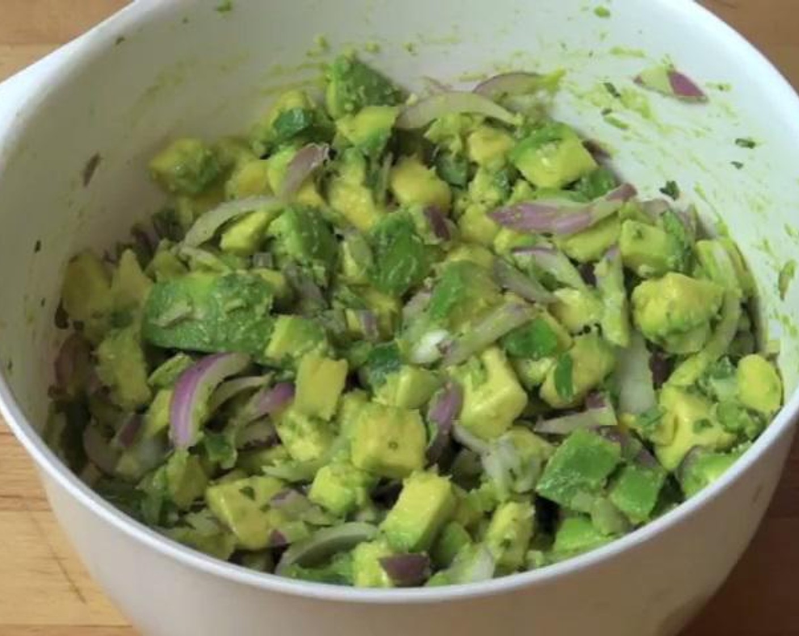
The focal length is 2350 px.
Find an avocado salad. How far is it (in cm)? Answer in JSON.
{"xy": [403, 340], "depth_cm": 60.1}
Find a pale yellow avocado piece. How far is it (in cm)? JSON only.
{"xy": [491, 395], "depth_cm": 58.3}
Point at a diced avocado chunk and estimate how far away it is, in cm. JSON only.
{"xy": [210, 313], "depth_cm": 59.8}
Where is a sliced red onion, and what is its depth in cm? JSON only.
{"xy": [562, 212], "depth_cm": 62.1}
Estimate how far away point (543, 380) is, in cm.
59.4
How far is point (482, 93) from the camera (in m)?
0.65
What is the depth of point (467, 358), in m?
0.59
